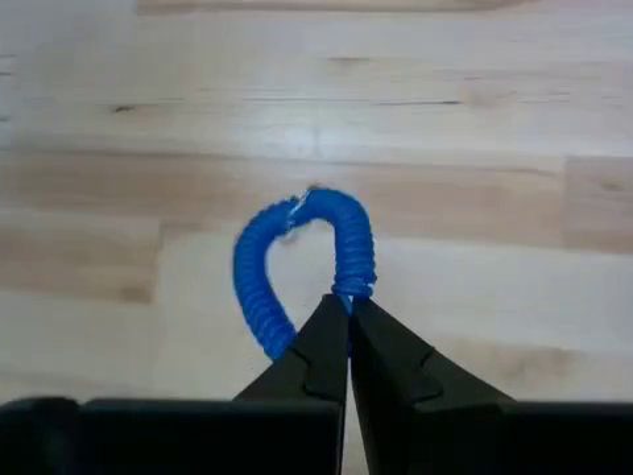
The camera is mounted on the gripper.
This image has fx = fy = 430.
**Let me know the depth of point <356, 85>. Use cm. Tell me briefly.**
The range from the camera to point <356, 85> is 21.0 cm.

**Let me know the depth of point <343, 173>. Use cm. Tell me briefly.**
The range from the camera to point <343, 173> is 20.8 cm.

**Let me know the depth of point <609, 272>. Use cm. Tell me briefly.**
The range from the camera to point <609, 272> is 19.0 cm.

**Let me know the depth of point <405, 106>. Use cm. Tell me briefly.**
The range from the camera to point <405, 106> is 20.6 cm.

**Let me know the depth of point <599, 260>. Use cm. Tell me briefly.**
The range from the camera to point <599, 260> is 19.1 cm.

**Let me know the depth of point <11, 351>. Use cm. Tell me briefly.**
The range from the camera to point <11, 351> is 22.7 cm.

